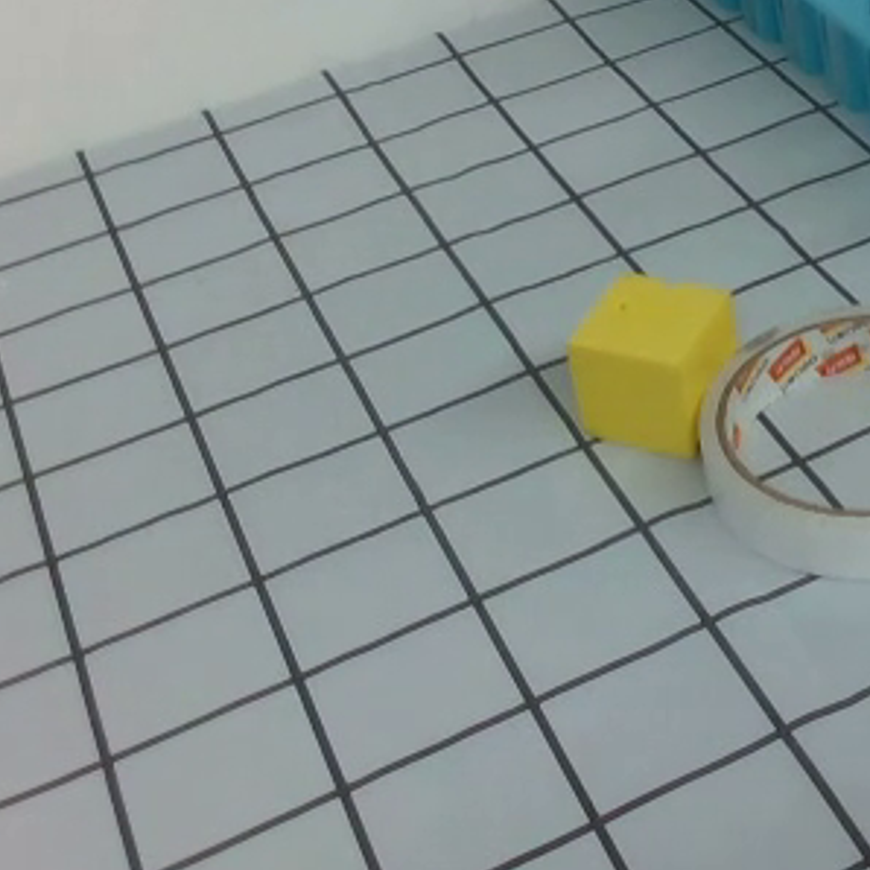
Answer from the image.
Is the yellow cube near [652, 343] slimmer than 5.2cm? (yes/no)
Yes.
Which lateral direction should the yellow cube near [652, 343] be displaced in so that it is horizontally centred in the frame, the camera remaining stationary?
left
